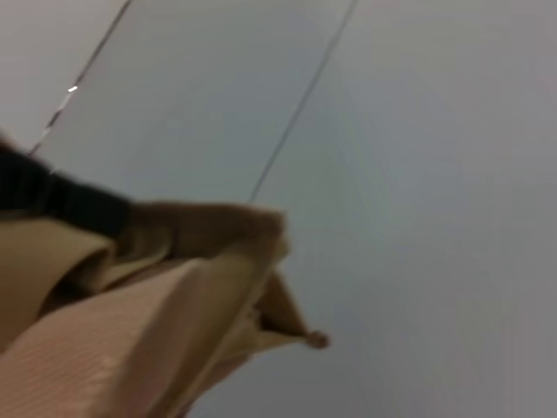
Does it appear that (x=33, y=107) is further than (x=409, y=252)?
Yes

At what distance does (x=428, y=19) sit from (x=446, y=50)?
4.8cm

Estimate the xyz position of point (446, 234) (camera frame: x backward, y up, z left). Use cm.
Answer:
(-52.2, -2.4, -15.9)

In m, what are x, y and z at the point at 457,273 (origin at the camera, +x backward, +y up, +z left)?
(-0.505, -0.061, -0.165)

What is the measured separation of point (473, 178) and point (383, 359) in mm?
200

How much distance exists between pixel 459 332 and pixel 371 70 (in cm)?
31.2

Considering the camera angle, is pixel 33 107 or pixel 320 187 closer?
pixel 320 187

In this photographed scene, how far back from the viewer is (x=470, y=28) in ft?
1.894

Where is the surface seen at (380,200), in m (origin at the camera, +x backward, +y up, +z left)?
(-0.564, 0.010, -0.103)

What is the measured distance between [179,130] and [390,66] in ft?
0.990

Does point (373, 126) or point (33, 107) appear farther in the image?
point (33, 107)

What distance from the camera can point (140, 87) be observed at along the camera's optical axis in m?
0.808

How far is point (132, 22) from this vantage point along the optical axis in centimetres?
86.4

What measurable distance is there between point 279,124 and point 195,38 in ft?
0.747

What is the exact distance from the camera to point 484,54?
1.842 ft

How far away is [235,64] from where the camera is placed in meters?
0.726

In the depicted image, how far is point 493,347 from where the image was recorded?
47.5cm

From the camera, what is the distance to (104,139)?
2.660 feet

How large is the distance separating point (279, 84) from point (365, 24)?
5.03 inches

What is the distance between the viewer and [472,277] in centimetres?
49.9

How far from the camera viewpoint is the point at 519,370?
46.1 centimetres
